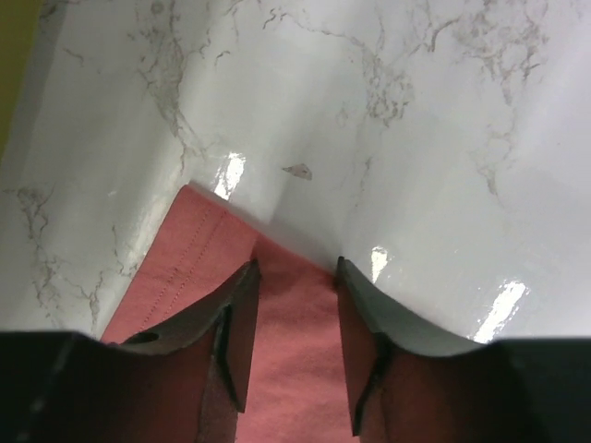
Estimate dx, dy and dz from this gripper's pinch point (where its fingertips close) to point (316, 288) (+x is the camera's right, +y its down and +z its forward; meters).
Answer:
(0.008, 0.009, 0.005)

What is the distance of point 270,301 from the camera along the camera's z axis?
15.6cm

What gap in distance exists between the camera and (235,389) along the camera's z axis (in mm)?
92

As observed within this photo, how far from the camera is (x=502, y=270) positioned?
0.151 meters

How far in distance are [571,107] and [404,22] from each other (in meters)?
0.070

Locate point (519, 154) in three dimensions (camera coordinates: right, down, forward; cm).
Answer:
(8.4, -2.6, 13.8)

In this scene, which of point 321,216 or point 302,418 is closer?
point 321,216

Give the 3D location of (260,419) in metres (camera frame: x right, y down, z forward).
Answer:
(-0.019, 0.095, 0.174)

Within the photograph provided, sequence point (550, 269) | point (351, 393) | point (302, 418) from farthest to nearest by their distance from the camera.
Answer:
point (302, 418) > point (550, 269) > point (351, 393)

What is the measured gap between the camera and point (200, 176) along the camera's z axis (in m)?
0.145

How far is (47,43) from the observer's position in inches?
5.24

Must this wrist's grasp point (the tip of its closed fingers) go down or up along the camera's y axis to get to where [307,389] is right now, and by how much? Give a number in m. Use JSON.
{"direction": "down", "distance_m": 0.060}

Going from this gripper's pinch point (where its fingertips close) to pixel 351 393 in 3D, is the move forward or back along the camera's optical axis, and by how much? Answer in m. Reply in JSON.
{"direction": "back", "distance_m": 0.044}

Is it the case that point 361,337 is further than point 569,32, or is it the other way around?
point 569,32

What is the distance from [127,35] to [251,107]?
52 millimetres

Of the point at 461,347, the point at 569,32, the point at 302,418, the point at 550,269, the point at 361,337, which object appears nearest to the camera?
the point at 461,347

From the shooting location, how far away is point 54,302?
0.162 m

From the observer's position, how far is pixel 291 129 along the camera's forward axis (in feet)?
0.455

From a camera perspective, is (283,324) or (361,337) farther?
(283,324)

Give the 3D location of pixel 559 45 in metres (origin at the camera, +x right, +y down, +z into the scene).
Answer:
(0.092, -0.063, 0.128)

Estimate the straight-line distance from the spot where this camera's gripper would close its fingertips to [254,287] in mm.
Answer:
26

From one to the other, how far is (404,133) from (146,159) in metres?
0.101

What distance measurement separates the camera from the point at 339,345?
0.161m

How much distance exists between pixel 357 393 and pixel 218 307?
0.042 m

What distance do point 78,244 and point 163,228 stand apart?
1.55 inches

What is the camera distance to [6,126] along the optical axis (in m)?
0.121

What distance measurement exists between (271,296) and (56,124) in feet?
0.362
